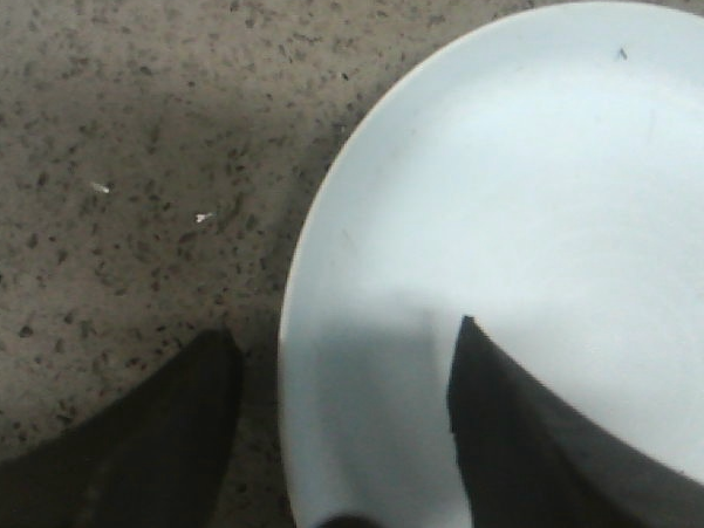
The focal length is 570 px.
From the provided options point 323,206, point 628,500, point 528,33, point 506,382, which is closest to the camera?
point 628,500

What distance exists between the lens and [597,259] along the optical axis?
0.164 m

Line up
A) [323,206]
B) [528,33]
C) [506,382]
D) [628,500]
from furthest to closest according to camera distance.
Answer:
[528,33], [323,206], [506,382], [628,500]

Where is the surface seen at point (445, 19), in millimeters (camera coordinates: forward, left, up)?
(164, -27, 71)

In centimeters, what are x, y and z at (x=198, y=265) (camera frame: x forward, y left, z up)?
(14.0, 3.7, 0.0)

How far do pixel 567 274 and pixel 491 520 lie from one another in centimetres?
8.2

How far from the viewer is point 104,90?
142 mm

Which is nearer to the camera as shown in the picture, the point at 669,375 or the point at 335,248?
the point at 335,248

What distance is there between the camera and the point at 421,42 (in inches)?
6.36

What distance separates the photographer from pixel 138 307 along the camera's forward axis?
0.135m

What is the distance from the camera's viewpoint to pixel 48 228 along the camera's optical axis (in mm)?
134

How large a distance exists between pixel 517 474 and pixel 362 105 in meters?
0.102

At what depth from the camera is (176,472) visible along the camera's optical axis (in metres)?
0.095

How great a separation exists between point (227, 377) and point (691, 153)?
0.151 meters

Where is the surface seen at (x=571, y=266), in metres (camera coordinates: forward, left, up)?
(0.162, -0.061, -0.001)

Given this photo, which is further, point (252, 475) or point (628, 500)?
point (252, 475)

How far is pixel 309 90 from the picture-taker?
0.501 ft

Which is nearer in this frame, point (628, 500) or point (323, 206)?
point (628, 500)

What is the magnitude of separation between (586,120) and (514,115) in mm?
24

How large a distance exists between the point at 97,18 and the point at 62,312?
2.92 inches

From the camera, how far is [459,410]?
0.390ft

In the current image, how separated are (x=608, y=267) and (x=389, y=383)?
7.2 centimetres

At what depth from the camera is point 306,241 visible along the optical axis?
128mm
